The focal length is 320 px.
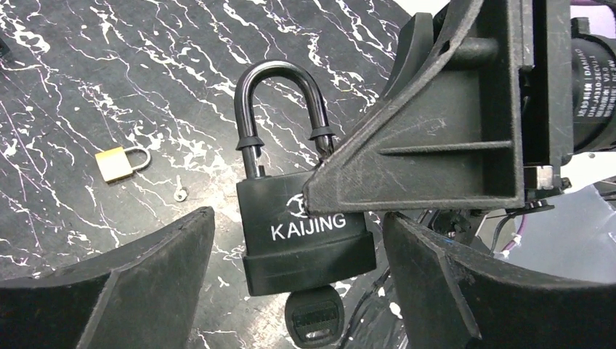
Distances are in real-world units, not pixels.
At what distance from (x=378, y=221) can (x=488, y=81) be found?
0.352 meters

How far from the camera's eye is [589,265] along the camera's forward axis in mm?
550

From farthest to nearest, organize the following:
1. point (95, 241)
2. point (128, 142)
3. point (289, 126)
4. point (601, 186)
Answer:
point (601, 186) > point (289, 126) > point (128, 142) > point (95, 241)

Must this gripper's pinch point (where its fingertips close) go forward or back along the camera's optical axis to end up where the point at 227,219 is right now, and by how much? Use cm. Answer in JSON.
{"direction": "forward", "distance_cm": 25.0}

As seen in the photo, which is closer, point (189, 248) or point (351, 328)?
point (189, 248)

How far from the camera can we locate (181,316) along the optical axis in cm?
11.1

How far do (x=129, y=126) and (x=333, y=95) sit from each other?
0.299m

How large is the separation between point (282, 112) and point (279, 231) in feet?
1.196

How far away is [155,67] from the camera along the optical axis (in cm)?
43.5

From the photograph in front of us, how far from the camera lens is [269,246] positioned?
0.413 ft

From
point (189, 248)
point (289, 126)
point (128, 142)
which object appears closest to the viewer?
point (189, 248)

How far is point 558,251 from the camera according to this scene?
0.539 metres

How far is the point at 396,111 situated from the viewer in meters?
0.124

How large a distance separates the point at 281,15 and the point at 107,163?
0.359 meters

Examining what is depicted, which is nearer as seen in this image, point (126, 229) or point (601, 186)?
point (126, 229)

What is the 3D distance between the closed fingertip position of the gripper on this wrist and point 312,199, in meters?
0.028

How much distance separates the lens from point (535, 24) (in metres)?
0.122

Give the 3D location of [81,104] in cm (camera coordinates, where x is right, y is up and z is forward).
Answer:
(-27.8, 9.2, 39.2)

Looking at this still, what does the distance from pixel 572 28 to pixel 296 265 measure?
0.544 ft

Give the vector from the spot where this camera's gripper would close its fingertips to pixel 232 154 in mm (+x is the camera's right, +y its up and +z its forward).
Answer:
(-92, 49, 278)

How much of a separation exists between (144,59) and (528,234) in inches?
26.29

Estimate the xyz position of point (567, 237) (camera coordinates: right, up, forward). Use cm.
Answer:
(47.6, -10.7, 55.6)

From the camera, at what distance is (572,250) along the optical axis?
1.801 feet

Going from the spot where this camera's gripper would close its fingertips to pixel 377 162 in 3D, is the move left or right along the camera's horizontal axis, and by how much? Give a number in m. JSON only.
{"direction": "right", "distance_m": 0.032}

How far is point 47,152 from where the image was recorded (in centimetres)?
36.4

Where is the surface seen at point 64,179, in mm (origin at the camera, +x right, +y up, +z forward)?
(-276, -3, 360)
